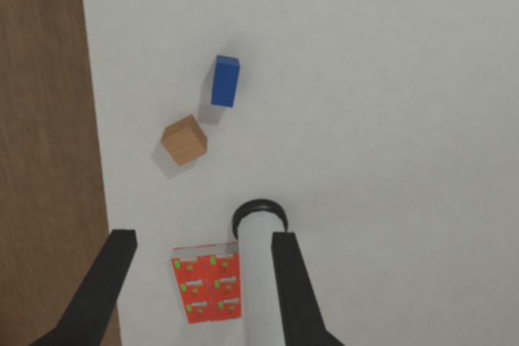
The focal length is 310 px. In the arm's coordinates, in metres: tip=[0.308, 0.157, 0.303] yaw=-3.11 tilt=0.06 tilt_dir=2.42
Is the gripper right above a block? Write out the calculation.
Block: pixel (225, 81)
Where the gripper would land: (213, 69)
Offset right in the image ≈ 0.014 m
Offset up in the image ≈ -0.002 m
Image right, in the arm's axes = (cos(yaw), sin(yaw)) = (cos(-3.11), sin(-3.11)) = (-1.000, -0.032)
Image up, in the arm's axes = (-sin(yaw), cos(yaw)) = (0.032, -1.000)
Move = offset right × image right + offset up × image up = 0.014 × (-1.000, -0.032) + (-0.002) × (0.032, -1.000) = (-0.014, 0.002) m
Target = tip + move = (0.308, 0.157) + (-0.014, 0.002) = (0.294, 0.159) m
Distance to move = √((-0.014)² + 0.002²) = 0.014 m
Lined up (within 0.02 m)? 0.014 < 0.02, so yes
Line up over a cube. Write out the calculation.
Cube: pixel (184, 140)
Where the gripper would land: (213, 69)
Offset right in the image ≈ -0.034 m
Offset up in the image ≈ -0.076 m
Image right, in the arm's axes = (cos(yaw), sin(yaw)) = (cos(-3.11), sin(-3.11)) = (-1.000, -0.032)
Image up, in the arm's axes = (-sin(yaw), cos(yaw)) = (0.032, -1.000)
Move = offset right × image right + offset up × image up = -0.034 × (-1.000, -0.032) + (-0.076) × (0.032, -1.000) = (0.032, 0.077) m
Target = tip + move = (0.308, 0.157) + (0.032, 0.077) = (0.340, 0.234) m
Distance to move = √(0.032² + 0.077²) = 0.083 m
Lined up before the move (within 0.02 m)? 0.083 ≥ 0.02, so no
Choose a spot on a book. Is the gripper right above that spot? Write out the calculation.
Book: pixel (209, 282)
Where the gripper would land: (213, 69)
Offset right in the image ≈ -0.009 m
Offset up in the image ≈ -0.362 m
Image right, in the arm's axes = (cos(yaw), sin(yaw)) = (cos(-3.11), sin(-3.11)) = (-1.000, -0.032)
Image up, in the arm's axes = (-sin(yaw), cos(yaw)) = (0.032, -1.000)
Move = offset right × image right + offset up × image up = -0.009 × (-1.000, -0.032) + (-0.362) × (0.032, -1.000) = (-0.003, 0.362) m
Target = tip + move = (0.308, 0.157) + (-0.003, 0.362) = (0.305, 0.519) m
Distance to move = √((-0.003)² + 0.362²) = 0.362 m
Lined up (within 0.02 m)? 0.362 ≥ 0.02, so no
